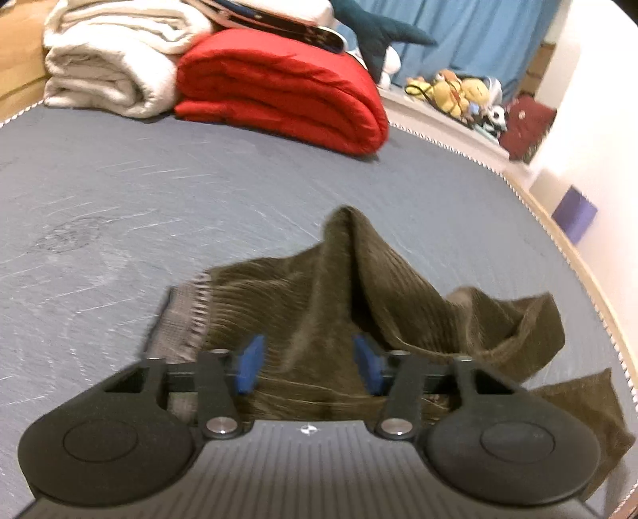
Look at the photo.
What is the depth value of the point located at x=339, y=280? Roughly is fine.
Measured from the camera, the point located at x=339, y=280 is 13 inches away.
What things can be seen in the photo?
Crumpled garment, folded bedding, mattress, plush toys, curtain, cushion, purple block, gripper
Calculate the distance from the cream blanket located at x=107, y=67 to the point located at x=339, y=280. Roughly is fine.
The 3D distance between the cream blanket located at x=107, y=67 and the point located at x=339, y=280 comes to 34 inches.
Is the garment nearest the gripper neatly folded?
No, it is lying in a crumpled heap.
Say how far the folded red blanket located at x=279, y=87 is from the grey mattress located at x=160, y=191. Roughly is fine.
The folded red blanket located at x=279, y=87 and the grey mattress located at x=160, y=191 sit about 16 inches from each other.
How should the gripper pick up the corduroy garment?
Pinch a raised fold and lift gently
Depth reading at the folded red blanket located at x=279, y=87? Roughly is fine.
The folded red blanket located at x=279, y=87 has a depth from the camera of 25 inches.
